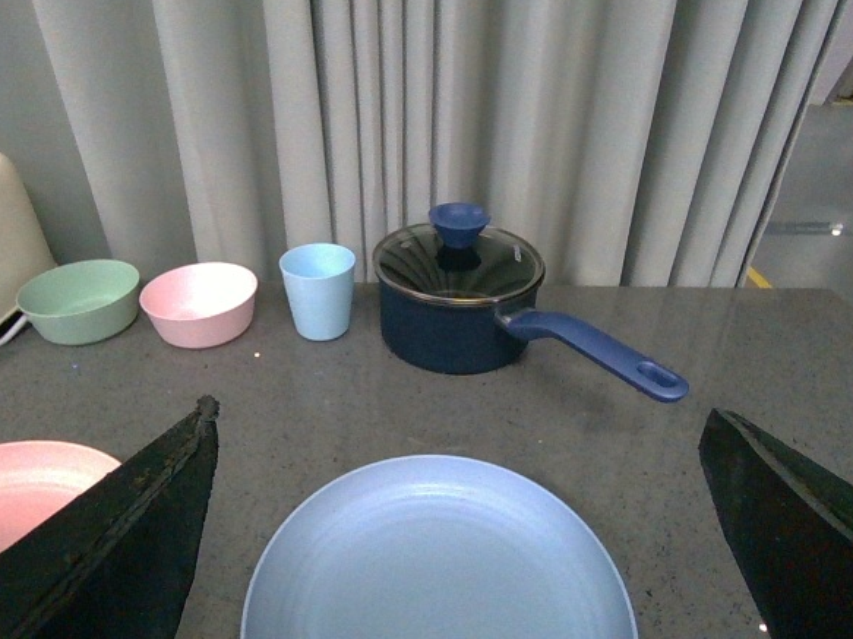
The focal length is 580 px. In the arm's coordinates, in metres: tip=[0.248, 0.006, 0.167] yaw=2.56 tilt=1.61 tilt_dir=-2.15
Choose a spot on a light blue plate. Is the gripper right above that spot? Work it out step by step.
Light blue plate: at (435, 551)
Where the gripper would land: below the image
Gap right in the image ≈ 0.002 m
Gap up in the image ≈ 0.179 m
Image right, in the arm's axes = (cos(yaw), sin(yaw)) = (cos(2.56), sin(2.56)) = (-0.836, 0.549)
Image up, in the arm's axes = (-sin(yaw), cos(yaw)) = (-0.549, -0.836)
Move = gap right × image right + gap up × image up = 0.002 × (-0.836, 0.549) + 0.179 × (-0.549, -0.836) = (-0.100, -0.149) m
New position = tip + move = (0.248, 0.006) + (-0.100, -0.149) = (0.148, -0.143) m
Length of the move = √((-0.100)² + (-0.149)²) = 0.179 m
Lined up (within 0.02 m)? 0.179 ≥ 0.02, so no
